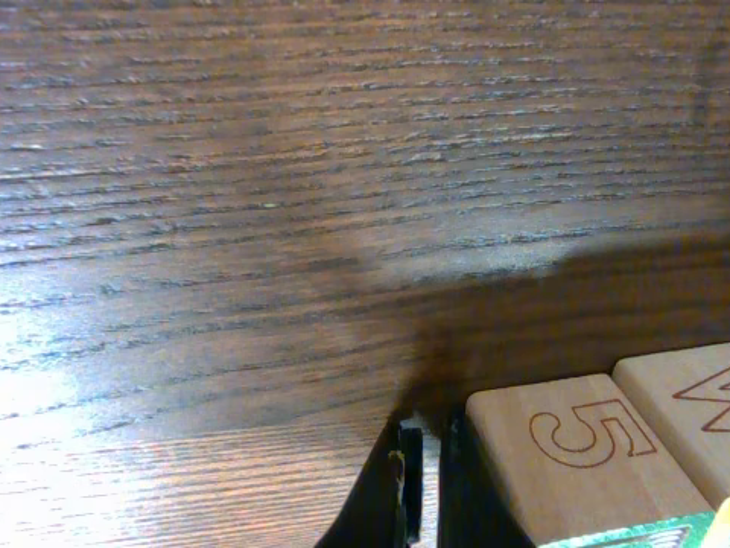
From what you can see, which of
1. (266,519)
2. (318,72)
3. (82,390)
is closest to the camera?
(318,72)

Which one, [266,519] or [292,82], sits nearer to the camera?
[292,82]

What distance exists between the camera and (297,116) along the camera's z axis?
6.5cm

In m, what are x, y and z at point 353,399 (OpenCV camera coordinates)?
(-0.002, 0.023, 0.091)

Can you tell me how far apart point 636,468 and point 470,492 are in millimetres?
29

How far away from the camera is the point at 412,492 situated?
92mm

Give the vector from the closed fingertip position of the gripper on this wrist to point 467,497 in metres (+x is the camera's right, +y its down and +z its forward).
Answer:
(0.006, -0.002, -0.026)

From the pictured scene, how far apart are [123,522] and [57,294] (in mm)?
52

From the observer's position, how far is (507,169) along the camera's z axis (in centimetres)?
7.1

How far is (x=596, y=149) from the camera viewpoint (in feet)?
0.234

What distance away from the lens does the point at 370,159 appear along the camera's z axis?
0.225 feet

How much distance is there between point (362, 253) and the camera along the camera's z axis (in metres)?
0.076

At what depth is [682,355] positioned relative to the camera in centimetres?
9.2

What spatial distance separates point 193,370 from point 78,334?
17 mm

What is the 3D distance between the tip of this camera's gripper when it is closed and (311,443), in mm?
19

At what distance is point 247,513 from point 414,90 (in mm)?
88

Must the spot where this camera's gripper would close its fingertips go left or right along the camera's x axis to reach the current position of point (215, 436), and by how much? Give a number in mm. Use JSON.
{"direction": "left", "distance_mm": 35}

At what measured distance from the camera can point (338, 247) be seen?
0.075 m

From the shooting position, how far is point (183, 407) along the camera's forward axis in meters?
0.087

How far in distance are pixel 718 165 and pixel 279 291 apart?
73 mm

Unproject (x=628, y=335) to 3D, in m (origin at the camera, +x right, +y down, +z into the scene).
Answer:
(0.051, 0.012, 0.091)

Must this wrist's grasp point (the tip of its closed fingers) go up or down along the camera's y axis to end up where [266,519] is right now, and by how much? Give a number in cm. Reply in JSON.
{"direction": "down", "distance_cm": 1.7}

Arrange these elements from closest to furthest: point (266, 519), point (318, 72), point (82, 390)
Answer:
point (318, 72)
point (82, 390)
point (266, 519)

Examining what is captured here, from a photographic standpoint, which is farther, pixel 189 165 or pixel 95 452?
pixel 95 452

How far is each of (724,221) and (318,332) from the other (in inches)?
2.86

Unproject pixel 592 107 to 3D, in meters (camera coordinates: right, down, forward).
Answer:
(0.033, -0.024, 0.068)
